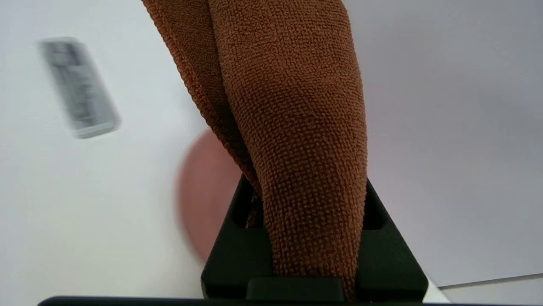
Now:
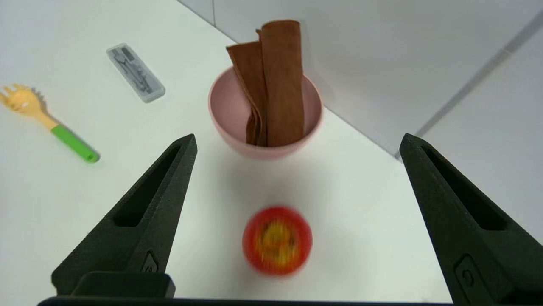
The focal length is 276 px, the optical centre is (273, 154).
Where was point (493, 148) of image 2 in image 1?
out of view
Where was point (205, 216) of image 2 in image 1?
out of view
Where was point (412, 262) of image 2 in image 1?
out of view
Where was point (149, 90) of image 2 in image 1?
[91, 120]
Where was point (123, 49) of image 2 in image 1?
[67, 45]
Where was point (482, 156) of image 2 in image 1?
out of view
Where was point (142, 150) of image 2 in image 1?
[45, 226]
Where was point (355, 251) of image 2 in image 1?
out of view
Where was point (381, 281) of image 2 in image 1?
out of view
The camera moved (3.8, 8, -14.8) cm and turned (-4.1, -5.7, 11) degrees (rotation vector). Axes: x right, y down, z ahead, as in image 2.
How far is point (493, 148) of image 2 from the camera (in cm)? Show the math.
Same point in image 1: out of view, so can't triangulate
Depth ≈ 32.4 cm
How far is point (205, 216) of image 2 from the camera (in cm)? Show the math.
Same point in image 1: out of view, so can't triangulate
Depth ≈ 35.5 cm
